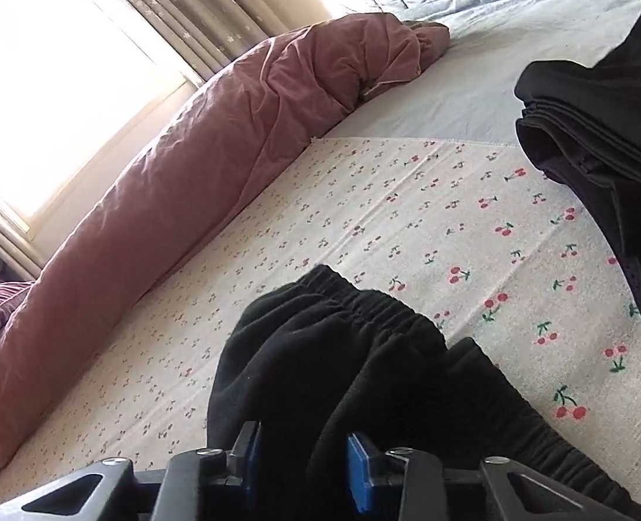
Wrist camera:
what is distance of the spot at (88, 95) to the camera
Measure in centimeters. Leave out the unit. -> 216.5
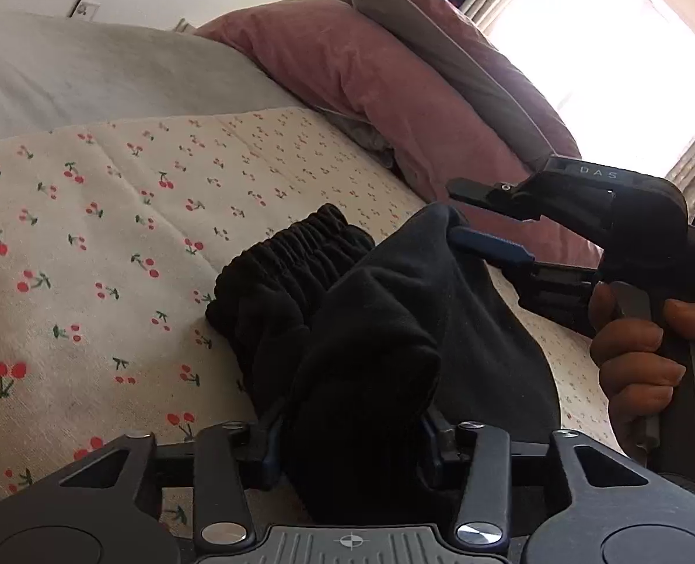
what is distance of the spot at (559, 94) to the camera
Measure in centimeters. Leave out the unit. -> 222.1
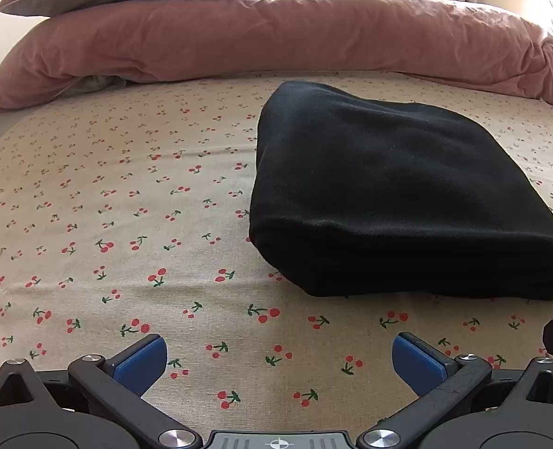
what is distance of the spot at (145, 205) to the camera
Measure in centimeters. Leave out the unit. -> 29.2
